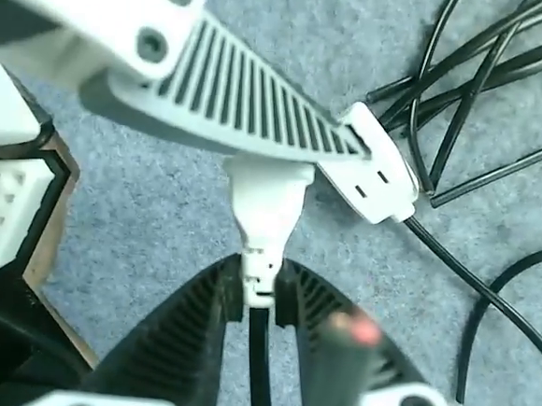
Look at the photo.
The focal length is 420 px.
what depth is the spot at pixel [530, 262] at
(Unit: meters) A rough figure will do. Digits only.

0.20

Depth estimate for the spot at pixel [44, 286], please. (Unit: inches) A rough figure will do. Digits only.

8

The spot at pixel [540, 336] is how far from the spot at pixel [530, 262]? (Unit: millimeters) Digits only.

36

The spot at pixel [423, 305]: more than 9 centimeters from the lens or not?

Yes

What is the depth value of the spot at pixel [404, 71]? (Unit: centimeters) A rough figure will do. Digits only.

19

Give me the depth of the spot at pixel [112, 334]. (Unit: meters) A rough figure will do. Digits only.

0.21

